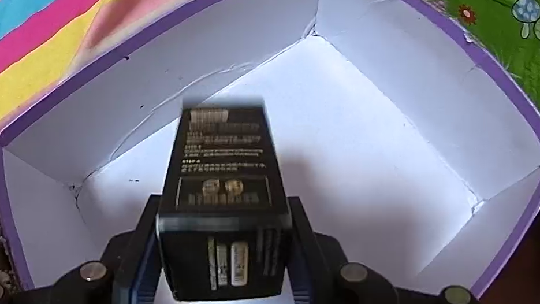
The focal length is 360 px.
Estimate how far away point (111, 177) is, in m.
0.293
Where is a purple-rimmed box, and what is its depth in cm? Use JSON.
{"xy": [414, 152], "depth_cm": 27.0}
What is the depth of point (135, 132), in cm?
29.3
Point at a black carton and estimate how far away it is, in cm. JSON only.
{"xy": [224, 212], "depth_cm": 9.4}
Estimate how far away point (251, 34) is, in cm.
28.9
